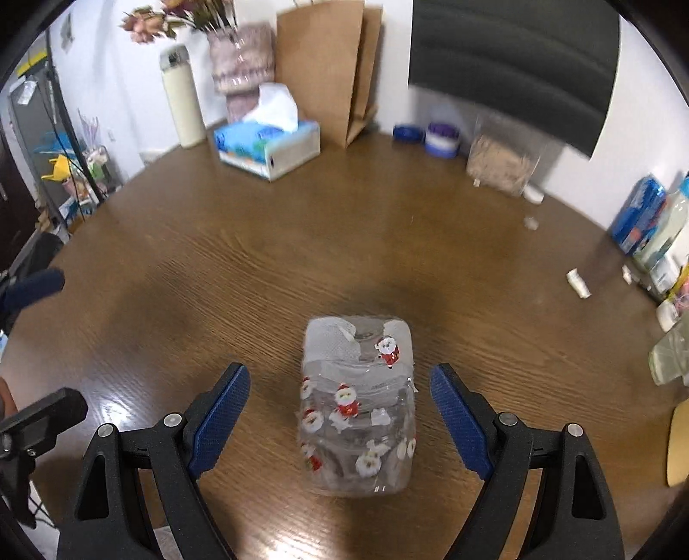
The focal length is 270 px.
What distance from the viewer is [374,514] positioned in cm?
12.7

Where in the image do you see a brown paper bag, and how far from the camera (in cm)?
(332, 65), 29.3 cm

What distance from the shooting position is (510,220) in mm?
287

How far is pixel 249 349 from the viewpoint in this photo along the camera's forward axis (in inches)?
7.67

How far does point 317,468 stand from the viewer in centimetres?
10.1

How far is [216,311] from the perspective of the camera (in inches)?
8.42

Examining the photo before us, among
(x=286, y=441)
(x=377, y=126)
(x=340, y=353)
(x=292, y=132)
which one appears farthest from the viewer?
(x=377, y=126)

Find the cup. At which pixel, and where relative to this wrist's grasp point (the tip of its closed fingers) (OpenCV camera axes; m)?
[358,409], offset (0.007, 0.017, -0.017)

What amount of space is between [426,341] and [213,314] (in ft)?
0.59

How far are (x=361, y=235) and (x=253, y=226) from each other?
0.12m

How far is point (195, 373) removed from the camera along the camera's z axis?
18.1 cm

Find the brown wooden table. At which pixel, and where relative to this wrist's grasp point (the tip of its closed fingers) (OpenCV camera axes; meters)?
(215,267), offset (-0.125, -0.061, 0.113)

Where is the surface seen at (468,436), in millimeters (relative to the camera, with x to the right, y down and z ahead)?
(42, 47, 70)

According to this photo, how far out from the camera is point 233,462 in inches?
5.71

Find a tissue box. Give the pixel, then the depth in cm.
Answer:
[269,144], 28.5 cm

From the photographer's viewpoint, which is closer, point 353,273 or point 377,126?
point 353,273

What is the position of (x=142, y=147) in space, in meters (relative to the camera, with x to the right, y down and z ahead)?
(-0.919, -0.670, 0.830)

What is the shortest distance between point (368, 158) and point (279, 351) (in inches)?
12.12

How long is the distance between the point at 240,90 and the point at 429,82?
0.35 meters

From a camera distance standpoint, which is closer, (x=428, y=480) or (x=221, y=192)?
(x=428, y=480)

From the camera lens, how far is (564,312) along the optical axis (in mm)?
209
